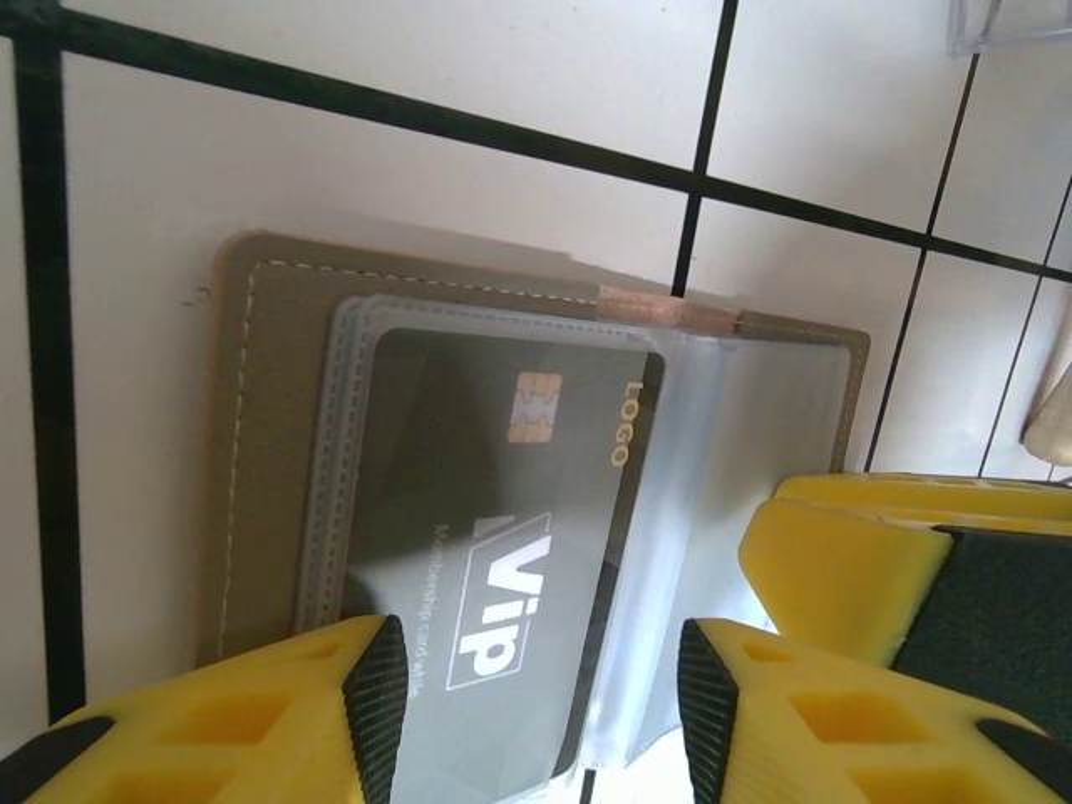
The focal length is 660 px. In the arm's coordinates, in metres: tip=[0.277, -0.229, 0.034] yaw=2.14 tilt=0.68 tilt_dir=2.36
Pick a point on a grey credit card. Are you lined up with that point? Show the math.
Grey credit card: pixel (505, 444)
Where the gripper would land if lowered vertically: (477, 593)
Error right in the image ≈ 0.005 m
Error up in the image ≈ 0.024 m
Image right, in the arm's axes = (cos(yaw), sin(yaw)) = (cos(2.14), sin(2.14)) = (-0.539, 0.842)
Image up, in the arm's axes = (-sin(yaw), cos(yaw)) = (-0.842, -0.539)
Move = error right × image right + error up × image up = 0.005 × (-0.539, 0.842) + 0.024 × (-0.842, -0.539) = (-0.023, -0.009) m
New position = tip + move = (0.277, -0.229) + (-0.023, -0.009) = (0.254, -0.238) m
Distance to move = √((-0.023)² + (-0.009)²) = 0.025 m
Lined up (within 0.02 m)? 0.025 ≥ 0.02, so no
